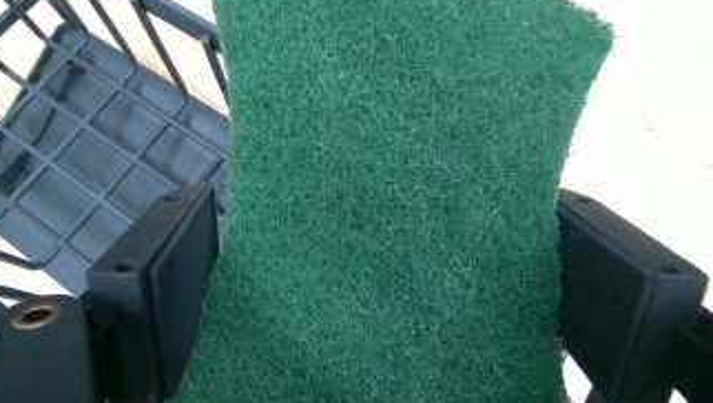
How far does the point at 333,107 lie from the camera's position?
0.247 ft

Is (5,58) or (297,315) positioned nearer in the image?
(297,315)

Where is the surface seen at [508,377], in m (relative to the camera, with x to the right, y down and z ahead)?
(0.024, 0.028, 0.077)

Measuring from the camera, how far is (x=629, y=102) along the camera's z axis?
0.792 ft

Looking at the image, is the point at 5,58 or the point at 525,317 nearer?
the point at 525,317

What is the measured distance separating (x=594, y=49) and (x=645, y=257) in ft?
0.11

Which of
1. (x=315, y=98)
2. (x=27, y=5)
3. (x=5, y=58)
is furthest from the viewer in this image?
(x=5, y=58)

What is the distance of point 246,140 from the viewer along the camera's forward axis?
0.08 metres

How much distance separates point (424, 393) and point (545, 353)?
0.02 metres

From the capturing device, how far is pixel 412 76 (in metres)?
0.07

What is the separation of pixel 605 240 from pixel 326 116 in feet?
0.15

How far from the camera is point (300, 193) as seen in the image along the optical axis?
76 mm

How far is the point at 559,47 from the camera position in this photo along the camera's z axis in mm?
77

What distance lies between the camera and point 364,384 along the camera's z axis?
0.08 meters

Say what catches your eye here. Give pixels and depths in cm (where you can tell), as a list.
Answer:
- sponge (406, 189): 7.6 cm
- basket (52, 156)

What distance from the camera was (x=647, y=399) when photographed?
0.07 metres

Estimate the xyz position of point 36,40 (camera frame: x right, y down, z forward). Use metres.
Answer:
(-0.171, -0.086, 0.245)

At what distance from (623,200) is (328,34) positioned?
0.645 feet
